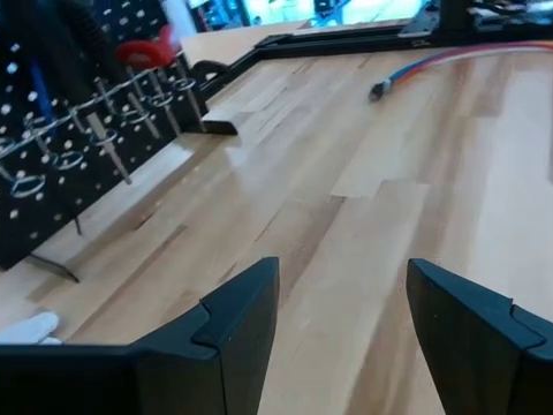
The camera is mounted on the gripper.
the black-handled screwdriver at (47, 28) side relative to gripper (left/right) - Left.
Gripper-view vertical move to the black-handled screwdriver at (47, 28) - Up.
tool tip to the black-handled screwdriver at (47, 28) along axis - 21.9 cm.
